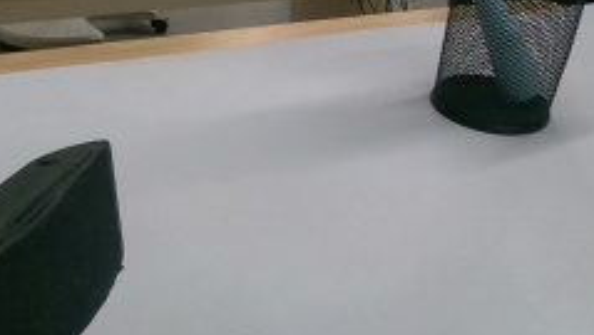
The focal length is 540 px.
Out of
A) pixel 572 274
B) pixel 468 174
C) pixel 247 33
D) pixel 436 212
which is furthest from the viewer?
pixel 247 33

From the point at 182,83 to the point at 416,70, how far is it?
0.183 m

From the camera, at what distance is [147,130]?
326 millimetres

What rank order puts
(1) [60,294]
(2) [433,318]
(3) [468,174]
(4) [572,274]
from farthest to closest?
(3) [468,174]
(4) [572,274]
(2) [433,318]
(1) [60,294]

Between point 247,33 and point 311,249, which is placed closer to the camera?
point 311,249

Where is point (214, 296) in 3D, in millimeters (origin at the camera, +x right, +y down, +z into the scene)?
(-32, 50, 218)

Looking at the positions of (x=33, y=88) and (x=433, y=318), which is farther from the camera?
(x=33, y=88)

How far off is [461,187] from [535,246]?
0.052m

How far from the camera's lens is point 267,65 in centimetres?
41.9

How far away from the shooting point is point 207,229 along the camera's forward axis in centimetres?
25.2

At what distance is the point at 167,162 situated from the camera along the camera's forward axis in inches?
11.67

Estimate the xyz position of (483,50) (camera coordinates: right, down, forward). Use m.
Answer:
(0.115, -0.072, 0.324)

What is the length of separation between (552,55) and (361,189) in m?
0.152

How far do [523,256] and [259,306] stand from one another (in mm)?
122

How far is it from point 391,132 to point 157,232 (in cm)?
15.9

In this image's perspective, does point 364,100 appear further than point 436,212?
Yes

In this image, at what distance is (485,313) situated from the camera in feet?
0.712

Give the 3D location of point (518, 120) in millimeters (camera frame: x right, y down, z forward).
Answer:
(142, -30, 340)

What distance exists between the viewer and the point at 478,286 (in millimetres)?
230

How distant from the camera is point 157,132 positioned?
0.323 m

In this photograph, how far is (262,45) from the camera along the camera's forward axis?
0.450 m

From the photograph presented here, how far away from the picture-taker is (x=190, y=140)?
318 mm

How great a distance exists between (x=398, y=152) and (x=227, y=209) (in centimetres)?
11.2
